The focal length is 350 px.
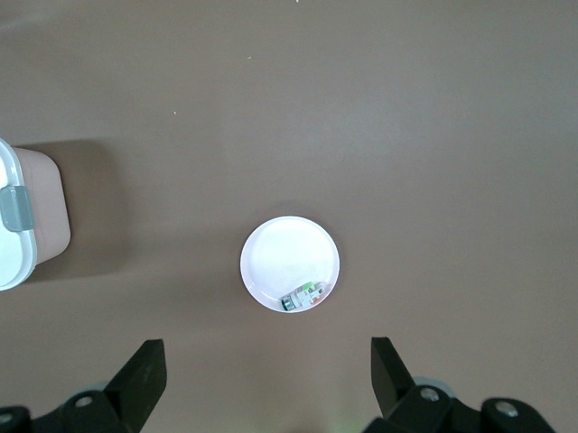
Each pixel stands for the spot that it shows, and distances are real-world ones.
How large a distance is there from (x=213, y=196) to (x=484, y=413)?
0.599 m

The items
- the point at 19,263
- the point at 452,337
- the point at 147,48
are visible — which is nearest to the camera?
the point at 19,263

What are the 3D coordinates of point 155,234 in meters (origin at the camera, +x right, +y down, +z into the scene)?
(-0.257, 0.032, 0.662)

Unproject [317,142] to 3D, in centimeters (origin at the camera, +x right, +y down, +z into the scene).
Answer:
(4.8, -13.9, 64.0)

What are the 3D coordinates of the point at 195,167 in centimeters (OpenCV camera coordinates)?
(-17.7, -9.4, 64.7)

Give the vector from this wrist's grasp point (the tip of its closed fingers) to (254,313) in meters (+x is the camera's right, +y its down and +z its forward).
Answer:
(-0.061, 0.126, 0.515)

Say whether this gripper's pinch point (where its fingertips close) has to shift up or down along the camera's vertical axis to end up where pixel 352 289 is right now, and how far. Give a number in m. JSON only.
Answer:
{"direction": "down", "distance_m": 0.077}

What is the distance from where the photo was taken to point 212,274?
671 mm

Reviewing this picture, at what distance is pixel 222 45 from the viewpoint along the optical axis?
0.620m

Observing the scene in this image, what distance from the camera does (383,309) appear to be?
26.66 inches

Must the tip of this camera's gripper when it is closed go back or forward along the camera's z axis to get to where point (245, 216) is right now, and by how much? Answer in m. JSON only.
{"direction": "forward", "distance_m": 0.494}

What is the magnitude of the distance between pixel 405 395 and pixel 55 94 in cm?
75.4

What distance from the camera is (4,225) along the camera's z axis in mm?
498

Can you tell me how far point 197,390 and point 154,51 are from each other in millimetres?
652

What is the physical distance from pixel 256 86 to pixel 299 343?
49.4 cm

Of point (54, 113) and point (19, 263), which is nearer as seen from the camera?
point (19, 263)

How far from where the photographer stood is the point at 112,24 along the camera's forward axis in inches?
24.27

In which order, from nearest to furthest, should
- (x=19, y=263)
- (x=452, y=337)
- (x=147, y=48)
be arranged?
(x=19, y=263)
(x=147, y=48)
(x=452, y=337)

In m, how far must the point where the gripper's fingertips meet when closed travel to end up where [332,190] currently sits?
0.507

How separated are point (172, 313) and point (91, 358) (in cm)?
19.2

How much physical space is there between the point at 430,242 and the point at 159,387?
23.97 inches

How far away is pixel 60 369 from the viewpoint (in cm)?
69.5

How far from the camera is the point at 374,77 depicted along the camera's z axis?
62.5cm

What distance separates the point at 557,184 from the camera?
2.121ft

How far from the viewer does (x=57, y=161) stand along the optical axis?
64.5 cm

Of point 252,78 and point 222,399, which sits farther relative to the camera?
point 222,399
